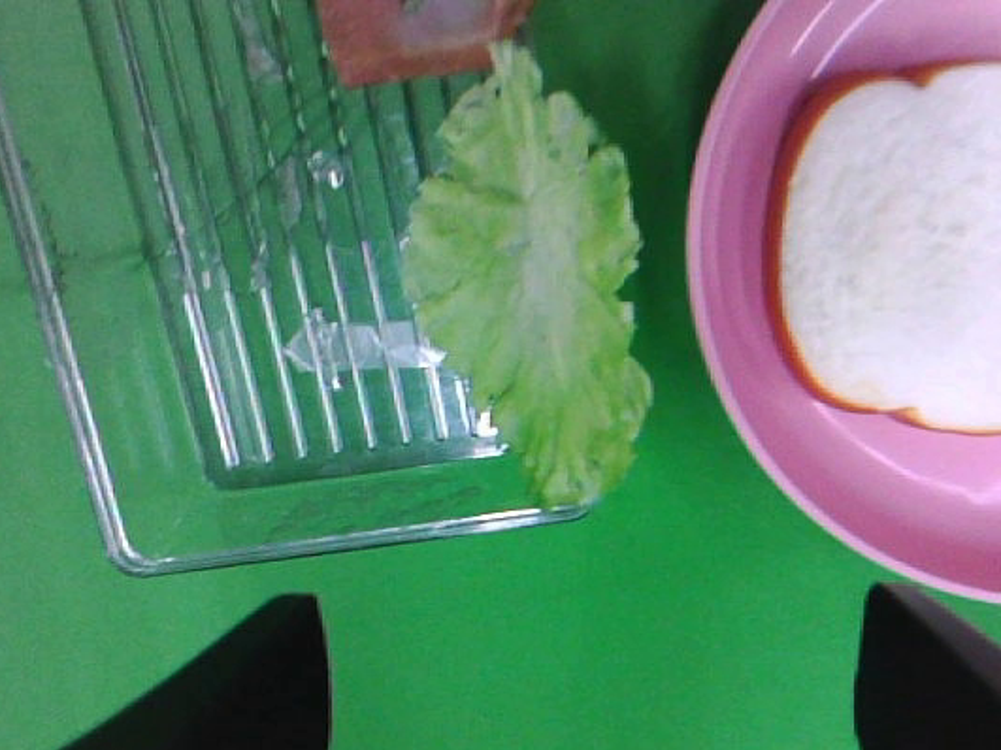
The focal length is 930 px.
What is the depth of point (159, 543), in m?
0.300
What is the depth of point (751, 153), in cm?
25.8
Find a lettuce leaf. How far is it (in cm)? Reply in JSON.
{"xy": [525, 236], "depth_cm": 24.7}
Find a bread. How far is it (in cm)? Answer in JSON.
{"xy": [984, 221], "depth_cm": 24.7}
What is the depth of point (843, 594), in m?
0.300
